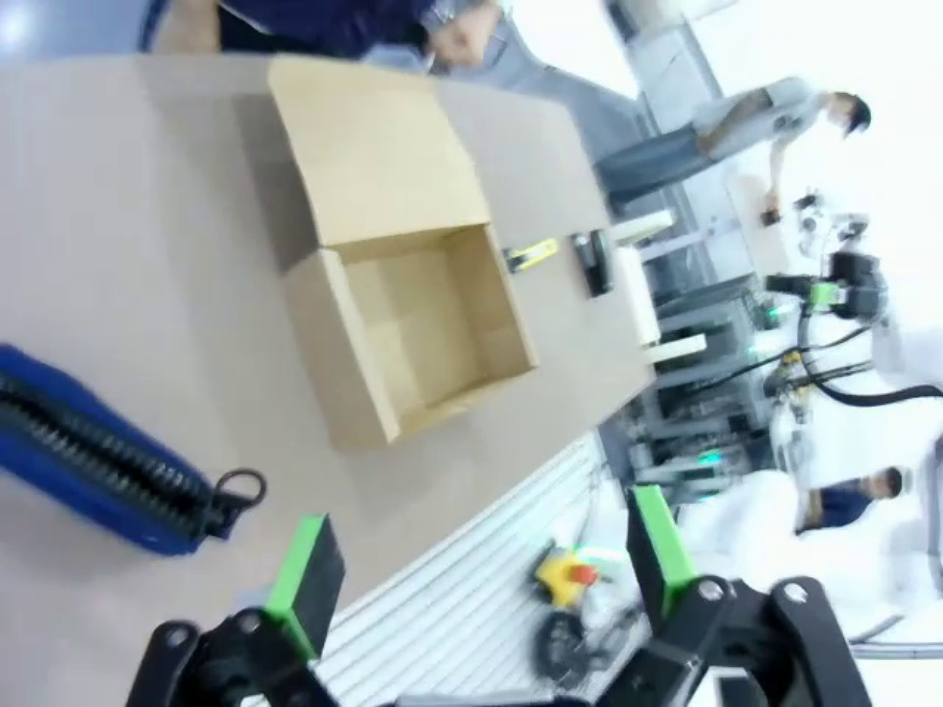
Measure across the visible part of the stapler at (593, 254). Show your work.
Actual span ≈ 11.0 cm
Edge pixels: (587, 234), (606, 292)
Span in pixels = √((606 - 587)² + (292 - 234)²) = 61 px
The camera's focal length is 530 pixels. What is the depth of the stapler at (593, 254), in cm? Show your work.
Depth = focal length × actual span / span in pixels = 530 × 11.0 / 61 = 95.6 cm
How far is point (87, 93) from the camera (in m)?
0.36
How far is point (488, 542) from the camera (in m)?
0.82
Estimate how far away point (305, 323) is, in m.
0.48
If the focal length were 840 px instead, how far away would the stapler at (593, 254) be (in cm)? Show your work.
Depth = focal length × actual span / span in pixels = 840 × 11.0 / 61 = 151.5 cm
